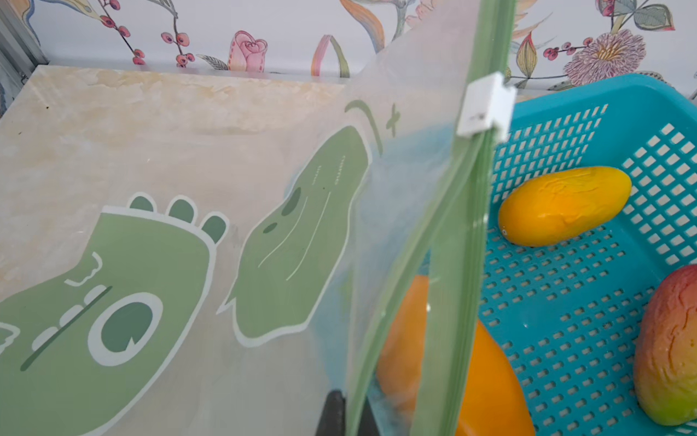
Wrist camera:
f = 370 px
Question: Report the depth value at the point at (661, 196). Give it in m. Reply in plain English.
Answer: About 0.326 meters.

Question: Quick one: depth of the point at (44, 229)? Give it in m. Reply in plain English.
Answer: It's 0.327 meters away.

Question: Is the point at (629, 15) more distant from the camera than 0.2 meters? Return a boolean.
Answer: true

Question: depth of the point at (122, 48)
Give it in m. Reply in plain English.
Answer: Estimated at 0.451 meters.

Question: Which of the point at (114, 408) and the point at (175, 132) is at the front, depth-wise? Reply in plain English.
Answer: It looks like the point at (114, 408) is nearer.

